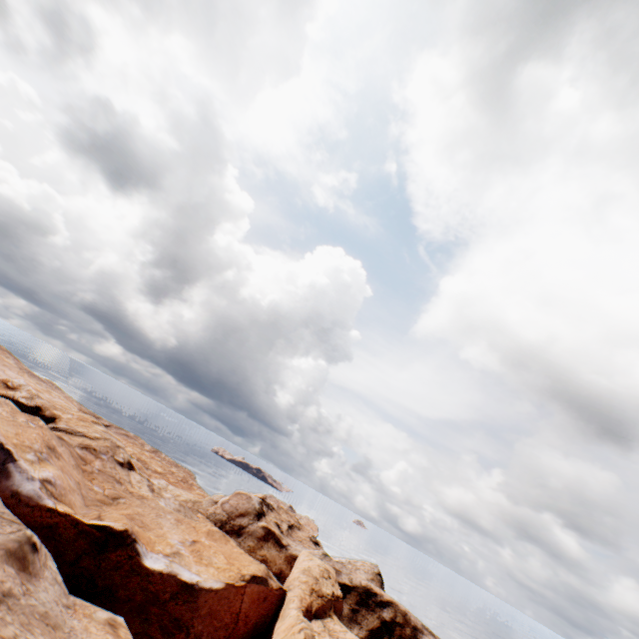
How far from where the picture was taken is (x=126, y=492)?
92.5 ft

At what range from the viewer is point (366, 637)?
110 ft

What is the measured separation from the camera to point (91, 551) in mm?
18750

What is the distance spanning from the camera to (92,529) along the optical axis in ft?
60.6

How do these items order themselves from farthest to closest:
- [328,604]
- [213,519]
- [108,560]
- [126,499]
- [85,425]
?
[213,519], [85,425], [328,604], [126,499], [108,560]

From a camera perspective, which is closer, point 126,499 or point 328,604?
point 126,499

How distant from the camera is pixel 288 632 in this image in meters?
23.1

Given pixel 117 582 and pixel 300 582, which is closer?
pixel 117 582

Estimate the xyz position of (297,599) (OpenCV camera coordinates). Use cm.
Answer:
(-186, 2322, 2648)

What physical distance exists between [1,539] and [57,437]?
14132mm

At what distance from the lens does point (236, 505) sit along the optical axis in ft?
143

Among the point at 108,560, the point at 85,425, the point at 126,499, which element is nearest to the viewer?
the point at 108,560

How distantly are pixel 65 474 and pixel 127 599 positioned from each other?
28.9 feet

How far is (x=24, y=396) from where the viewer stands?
30.6 meters

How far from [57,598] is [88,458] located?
55.3 feet

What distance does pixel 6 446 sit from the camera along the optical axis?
718 inches

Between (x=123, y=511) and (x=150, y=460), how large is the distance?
1151 inches

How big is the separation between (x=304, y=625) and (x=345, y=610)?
15.5 m

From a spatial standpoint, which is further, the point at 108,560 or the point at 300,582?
the point at 300,582

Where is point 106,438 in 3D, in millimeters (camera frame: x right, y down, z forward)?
(-21287, 11915, 31906)

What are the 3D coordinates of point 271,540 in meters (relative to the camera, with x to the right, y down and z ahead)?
(-6.00, 27.38, 39.56)

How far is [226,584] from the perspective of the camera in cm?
2202

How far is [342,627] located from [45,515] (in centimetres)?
2534
